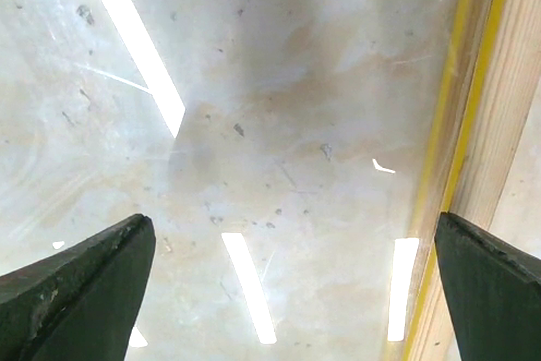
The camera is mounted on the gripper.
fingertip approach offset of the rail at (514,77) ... 0.9in
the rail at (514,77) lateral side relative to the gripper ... Right
